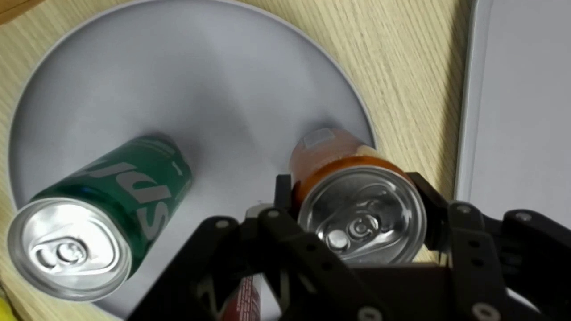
What's the actual width across the green cylindrical metal can at pixel 112,211? Give it in cm. Return JSON.
Answer: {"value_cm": 5.9}
The grey raised-edge tray at pixel 522,102 to the silver-lidded orange cylindrical metal can at pixel 357,207, how far? Give it in cm. Return JSON.
Answer: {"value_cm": 19.8}
The length of the green cylindrical metal can at pixel 112,211 is what? Give it in cm. Return JSON.
Answer: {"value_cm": 11.2}
The silver-lidded orange cylindrical metal can at pixel 357,207 or the grey raised-edge tray: which one is farther away from the camera? Return JSON.
Answer: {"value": "grey raised-edge tray"}
Which is the more faraway one, the green cylindrical metal can at pixel 112,211 or the round grey plate? Return JSON.
Answer: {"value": "round grey plate"}
